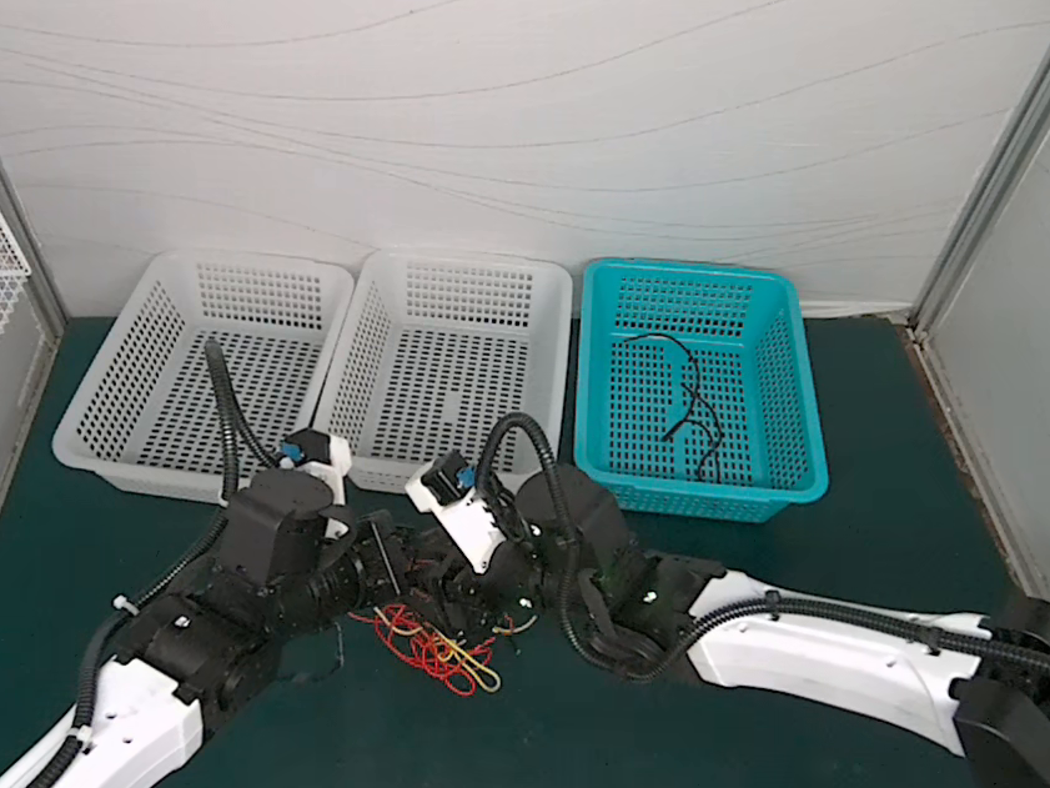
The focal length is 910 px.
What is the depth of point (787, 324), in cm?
112.0
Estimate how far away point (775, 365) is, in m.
1.124
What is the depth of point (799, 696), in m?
0.582
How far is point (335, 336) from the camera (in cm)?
108.3
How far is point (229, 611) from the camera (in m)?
0.605
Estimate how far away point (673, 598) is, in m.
0.629
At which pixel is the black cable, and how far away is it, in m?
(698, 397), 1.159 m
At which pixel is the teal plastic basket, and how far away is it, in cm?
(699, 386), 116.6 cm
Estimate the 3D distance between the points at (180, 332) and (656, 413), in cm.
62.7
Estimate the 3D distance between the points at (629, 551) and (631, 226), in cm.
62.5
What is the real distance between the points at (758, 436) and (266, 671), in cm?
73.6
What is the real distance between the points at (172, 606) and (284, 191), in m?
0.636
